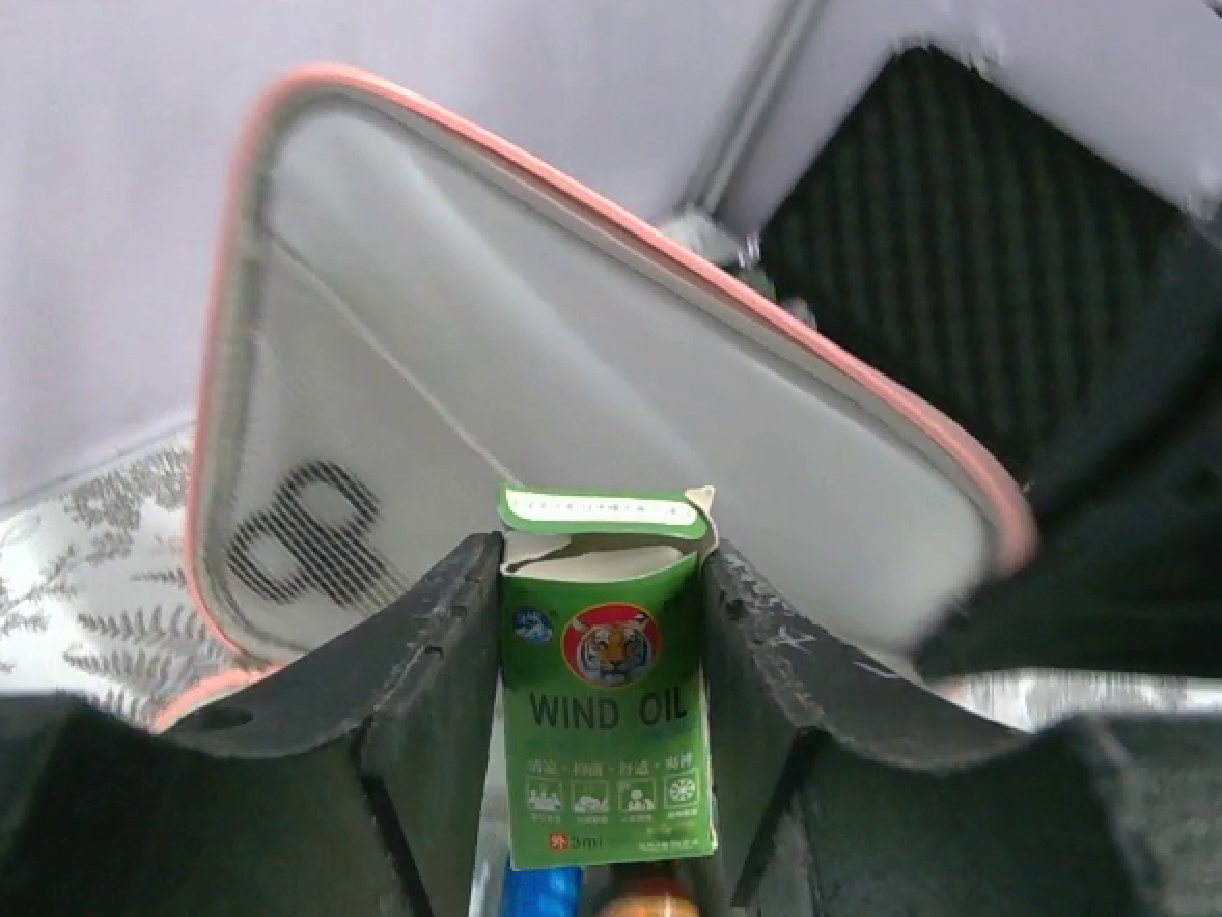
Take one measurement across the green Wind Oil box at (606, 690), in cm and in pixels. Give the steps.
True span ~ 5.8 cm
Edges: (604, 493), (609, 864)
Span in the image = sqrt((609 - 604)**2 + (864 - 493)**2) = 371 px
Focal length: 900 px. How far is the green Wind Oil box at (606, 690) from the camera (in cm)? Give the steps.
Depth = focal length * true span / span in the image = 900 * 5.8 / 371 = 14.1 cm
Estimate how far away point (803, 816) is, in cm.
6.5
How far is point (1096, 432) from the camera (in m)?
0.204
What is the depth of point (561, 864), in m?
0.140
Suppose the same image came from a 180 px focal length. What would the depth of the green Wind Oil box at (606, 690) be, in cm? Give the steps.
Depth = focal length * true span / span in the image = 180 * 5.8 / 371 = 2.8 cm
